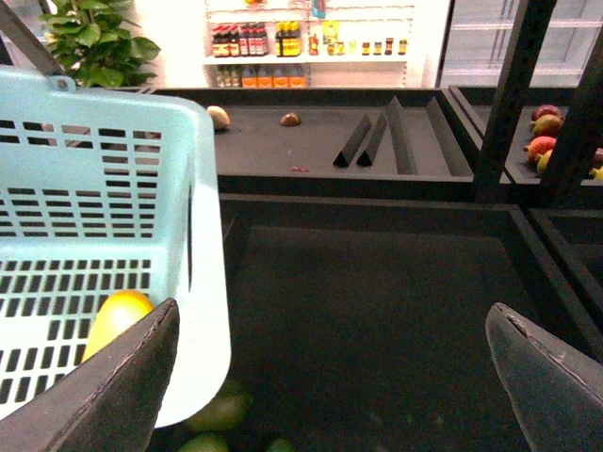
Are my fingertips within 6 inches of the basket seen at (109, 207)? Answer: no
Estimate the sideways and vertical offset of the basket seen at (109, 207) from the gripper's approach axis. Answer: left by 8.0 inches, then down by 3.9 inches
